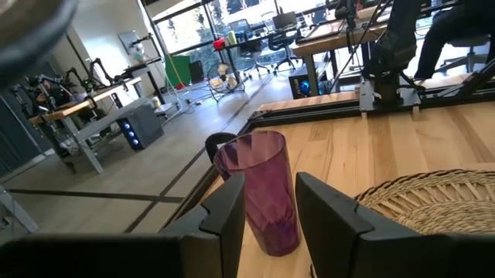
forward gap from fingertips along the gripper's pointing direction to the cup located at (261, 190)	6.0 inches.
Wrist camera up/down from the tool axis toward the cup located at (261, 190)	Down.
